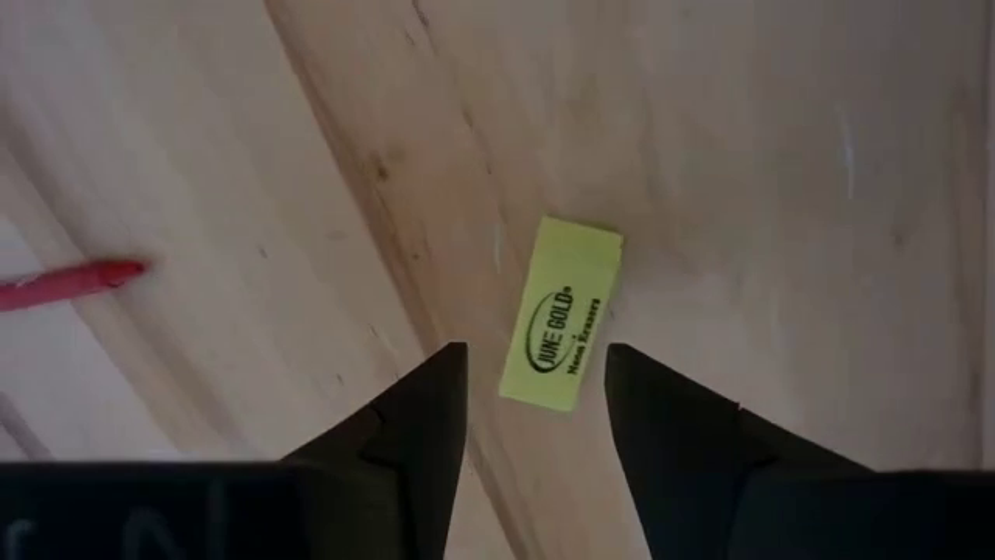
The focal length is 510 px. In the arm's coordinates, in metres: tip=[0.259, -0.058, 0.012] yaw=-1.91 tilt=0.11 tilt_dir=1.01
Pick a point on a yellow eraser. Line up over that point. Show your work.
Yellow eraser: at (562, 316)
Spot straight below the gripper: (549, 332)
Error right in the image ≈ 0.003 m
Error up in the image ≈ 0.004 m
Image right, in the arm's axes = (cos(yaw), sin(yaw)) = (cos(-1.91), sin(-1.91)) = (-0.333, -0.943)
Image up, in the arm's axes = (-sin(yaw), cos(yaw)) = (0.943, -0.333)
Move = error right * image right + error up * image up = 0.003 * (-0.333, -0.943) + 0.004 * (0.943, -0.333) = (0.003, -0.004) m
Goal = tip + move = (0.259, -0.058) + (0.003, -0.004) = (0.262, -0.062) m
Distance to move = sqrt(0.003^2 + (-0.004)^2) = 0.005 m
Lined up before moving (within 0.02 m)? 0.005 < 0.02, so yes
